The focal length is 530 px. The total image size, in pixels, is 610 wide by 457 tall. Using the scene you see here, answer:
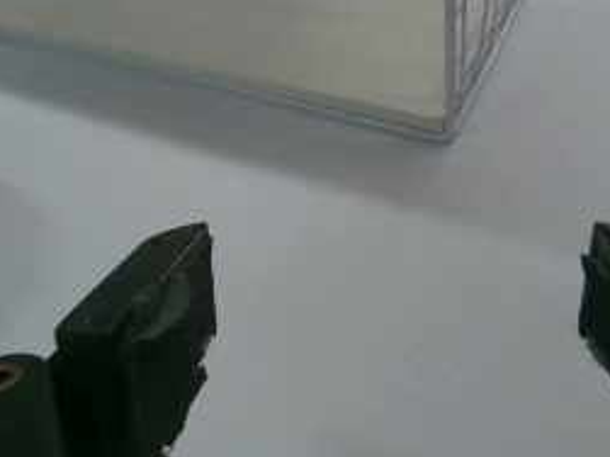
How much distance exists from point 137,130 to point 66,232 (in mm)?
71

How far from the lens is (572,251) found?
0.210 m

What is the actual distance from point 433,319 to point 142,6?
0.291m

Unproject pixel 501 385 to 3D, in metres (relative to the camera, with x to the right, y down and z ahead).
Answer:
(0.072, 0.057, 0.187)

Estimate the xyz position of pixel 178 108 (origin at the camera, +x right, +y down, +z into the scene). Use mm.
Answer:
(-72, -70, 314)

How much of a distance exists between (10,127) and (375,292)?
25.5 cm

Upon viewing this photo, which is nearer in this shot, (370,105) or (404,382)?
(404,382)

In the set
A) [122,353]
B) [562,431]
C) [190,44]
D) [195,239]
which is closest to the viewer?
[122,353]

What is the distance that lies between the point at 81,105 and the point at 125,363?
305 millimetres

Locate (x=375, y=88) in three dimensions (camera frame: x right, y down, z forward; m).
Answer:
(0.037, -0.072, 0.269)

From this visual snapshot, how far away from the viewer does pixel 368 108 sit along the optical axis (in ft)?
0.874

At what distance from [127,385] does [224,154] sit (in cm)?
22.4

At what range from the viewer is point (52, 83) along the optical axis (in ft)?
1.168

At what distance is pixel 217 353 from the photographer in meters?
0.220

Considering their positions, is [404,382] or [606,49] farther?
[606,49]

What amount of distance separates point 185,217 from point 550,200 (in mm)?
172

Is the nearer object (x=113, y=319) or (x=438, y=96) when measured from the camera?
(x=113, y=319)

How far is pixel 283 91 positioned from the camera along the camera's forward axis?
290mm

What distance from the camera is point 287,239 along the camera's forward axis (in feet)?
0.803

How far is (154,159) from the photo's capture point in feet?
0.965

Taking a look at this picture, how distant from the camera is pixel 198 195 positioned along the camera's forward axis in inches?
10.73

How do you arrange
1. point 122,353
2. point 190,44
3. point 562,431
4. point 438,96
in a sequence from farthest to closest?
point 190,44 > point 438,96 > point 562,431 > point 122,353

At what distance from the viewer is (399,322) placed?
0.210 metres
